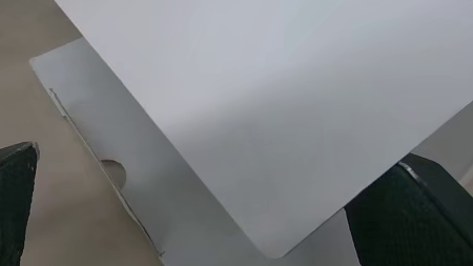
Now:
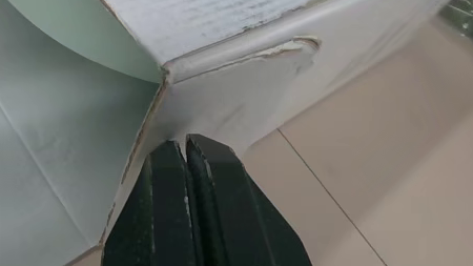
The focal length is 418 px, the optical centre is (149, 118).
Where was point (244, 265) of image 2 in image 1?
on the gripper
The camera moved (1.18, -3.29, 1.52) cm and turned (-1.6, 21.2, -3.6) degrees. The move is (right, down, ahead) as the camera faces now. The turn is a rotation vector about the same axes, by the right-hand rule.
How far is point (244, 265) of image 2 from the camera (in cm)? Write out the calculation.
Same point in image 1: it moves with the camera, so can't triangulate
Estimated depth ≈ 5.9 cm
